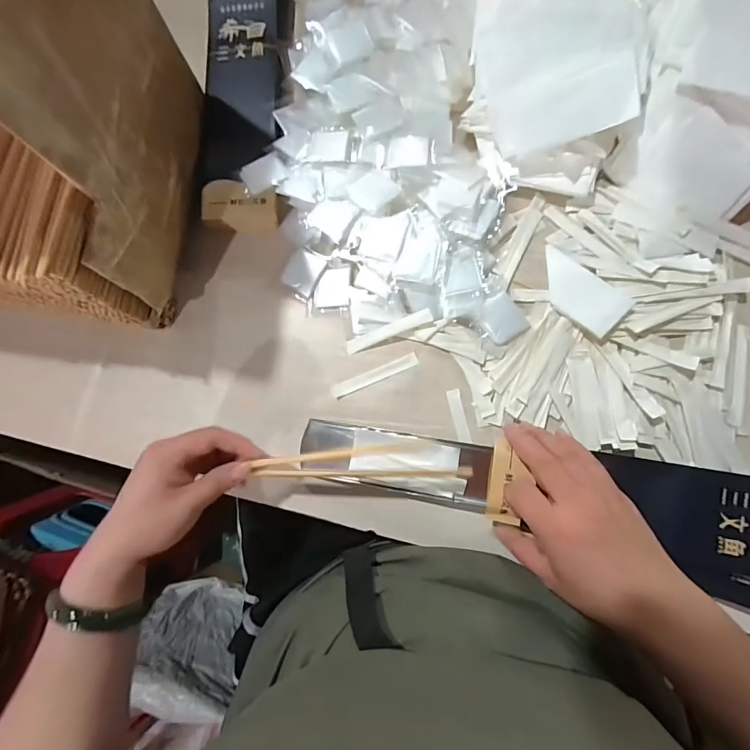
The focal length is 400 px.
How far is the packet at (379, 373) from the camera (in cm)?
39.8
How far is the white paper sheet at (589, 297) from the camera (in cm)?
37.2
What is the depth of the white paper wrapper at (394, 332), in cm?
39.2
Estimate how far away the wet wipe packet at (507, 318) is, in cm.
38.2
